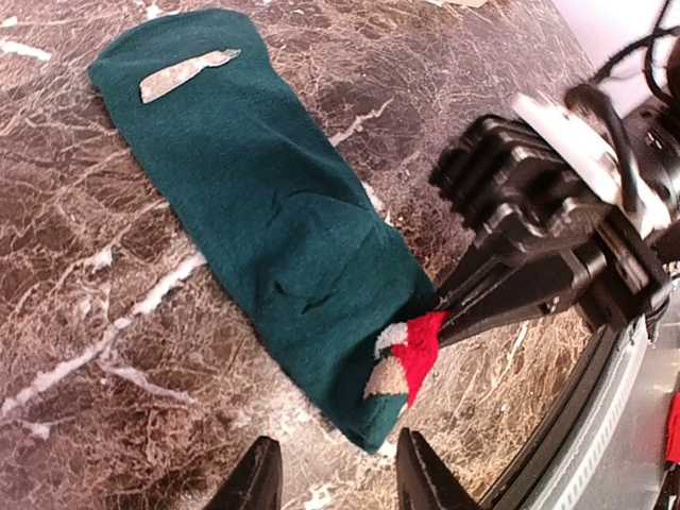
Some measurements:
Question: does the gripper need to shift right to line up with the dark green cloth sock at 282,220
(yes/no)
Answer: no

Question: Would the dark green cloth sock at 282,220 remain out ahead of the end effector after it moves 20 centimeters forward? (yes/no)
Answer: no

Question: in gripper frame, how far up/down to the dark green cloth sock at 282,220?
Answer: 3.8 centimeters up

